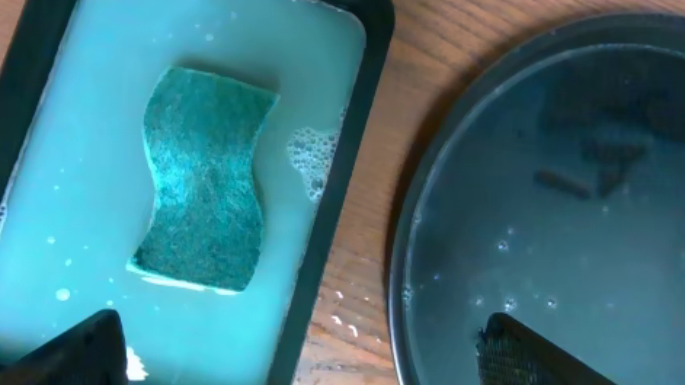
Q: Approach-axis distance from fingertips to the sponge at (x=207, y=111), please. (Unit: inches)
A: 6.8
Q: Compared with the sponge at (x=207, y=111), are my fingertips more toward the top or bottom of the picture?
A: bottom
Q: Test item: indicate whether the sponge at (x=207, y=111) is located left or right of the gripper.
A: left
